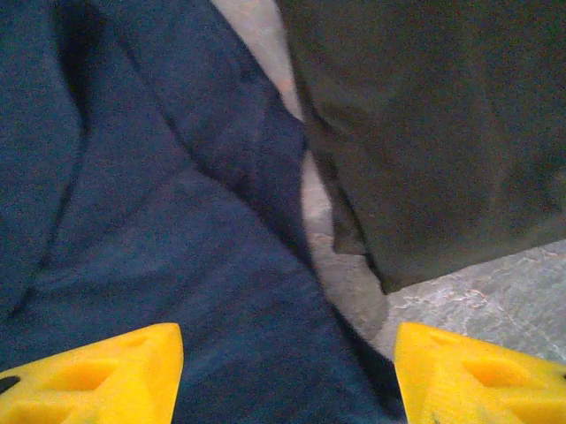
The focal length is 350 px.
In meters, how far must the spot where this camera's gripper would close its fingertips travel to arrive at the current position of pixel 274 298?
0.090

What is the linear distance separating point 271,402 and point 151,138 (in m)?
0.158

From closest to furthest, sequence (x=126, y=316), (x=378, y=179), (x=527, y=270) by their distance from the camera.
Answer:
(x=378, y=179)
(x=527, y=270)
(x=126, y=316)

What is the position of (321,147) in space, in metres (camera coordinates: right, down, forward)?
(0.016, -0.029, 0.160)

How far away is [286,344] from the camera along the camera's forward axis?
0.593 ft

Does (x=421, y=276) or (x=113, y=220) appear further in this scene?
(x=113, y=220)

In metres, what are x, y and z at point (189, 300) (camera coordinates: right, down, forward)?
(-0.053, 0.050, 0.188)

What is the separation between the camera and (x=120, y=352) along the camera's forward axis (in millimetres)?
74

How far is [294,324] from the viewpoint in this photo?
18.0 centimetres

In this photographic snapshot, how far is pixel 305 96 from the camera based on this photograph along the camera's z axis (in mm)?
164

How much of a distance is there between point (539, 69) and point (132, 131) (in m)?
0.199

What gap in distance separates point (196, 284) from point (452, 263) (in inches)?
5.05

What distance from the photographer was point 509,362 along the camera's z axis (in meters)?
0.069

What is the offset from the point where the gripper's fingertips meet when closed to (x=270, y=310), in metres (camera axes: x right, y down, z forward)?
(-0.009, 0.018, 0.089)

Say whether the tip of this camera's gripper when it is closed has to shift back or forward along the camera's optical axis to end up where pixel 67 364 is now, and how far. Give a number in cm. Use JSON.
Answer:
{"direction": "back", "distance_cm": 2.4}

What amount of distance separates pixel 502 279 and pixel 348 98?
0.117 metres

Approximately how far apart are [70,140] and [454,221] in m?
0.211

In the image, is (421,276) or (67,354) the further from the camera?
(421,276)

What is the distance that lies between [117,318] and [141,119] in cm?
11.3

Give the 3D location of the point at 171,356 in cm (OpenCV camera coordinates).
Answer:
(-2.9, 3.7, 8.6)

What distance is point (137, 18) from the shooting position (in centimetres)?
20.0

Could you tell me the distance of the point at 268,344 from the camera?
18.2 cm

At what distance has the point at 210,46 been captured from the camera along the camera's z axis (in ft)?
0.636

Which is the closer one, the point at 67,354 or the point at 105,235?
the point at 67,354

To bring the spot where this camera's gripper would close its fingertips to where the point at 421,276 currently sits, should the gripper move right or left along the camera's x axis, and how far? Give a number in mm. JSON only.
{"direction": "right", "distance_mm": 60}

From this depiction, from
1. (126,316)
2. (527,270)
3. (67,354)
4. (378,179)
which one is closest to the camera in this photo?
(67,354)

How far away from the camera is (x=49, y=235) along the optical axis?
20.1 cm
